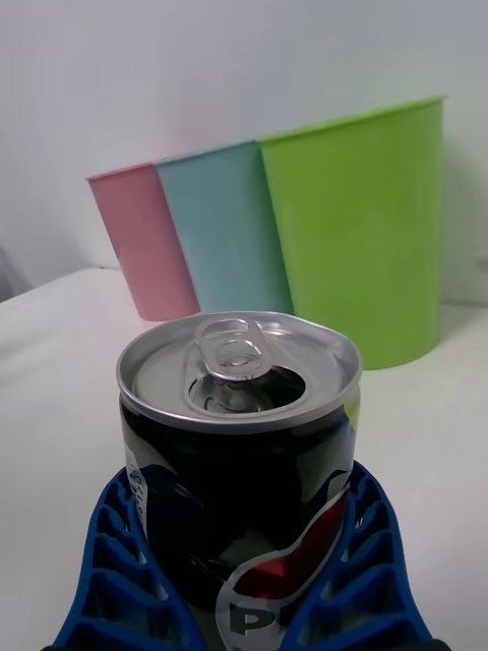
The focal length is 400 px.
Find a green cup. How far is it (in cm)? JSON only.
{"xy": [358, 222], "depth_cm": 32.2}
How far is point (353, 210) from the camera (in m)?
0.318
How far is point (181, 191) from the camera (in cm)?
43.2
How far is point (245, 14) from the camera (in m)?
0.470
